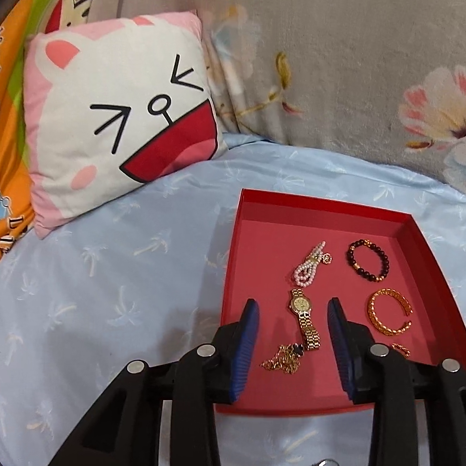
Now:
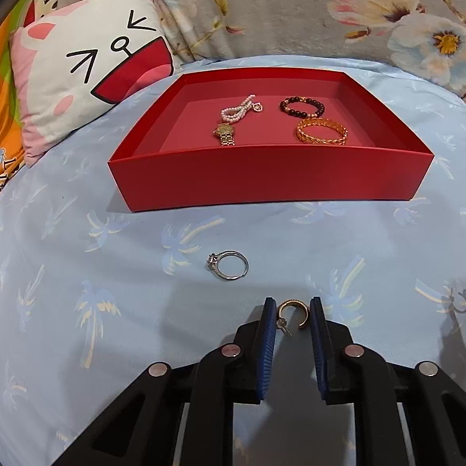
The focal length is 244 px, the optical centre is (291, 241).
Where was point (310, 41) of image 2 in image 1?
[369, 142]
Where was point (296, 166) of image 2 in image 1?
hidden
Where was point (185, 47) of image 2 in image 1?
[230, 111]
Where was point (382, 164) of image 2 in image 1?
hidden
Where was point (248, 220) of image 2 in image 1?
[338, 430]
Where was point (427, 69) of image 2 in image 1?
out of view
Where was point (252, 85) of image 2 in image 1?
[318, 217]
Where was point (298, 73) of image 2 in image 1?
[368, 211]
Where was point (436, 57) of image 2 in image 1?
out of view
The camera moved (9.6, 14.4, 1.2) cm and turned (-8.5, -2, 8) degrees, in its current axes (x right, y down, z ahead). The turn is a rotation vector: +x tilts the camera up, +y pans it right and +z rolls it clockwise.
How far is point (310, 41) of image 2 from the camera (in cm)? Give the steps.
In image 1: (369, 142)
Lens distortion: too large to triangulate
Depth ≈ 38.5 cm
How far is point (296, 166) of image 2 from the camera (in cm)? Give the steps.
In image 1: hidden, so can't triangulate
Depth ≈ 15.6 cm
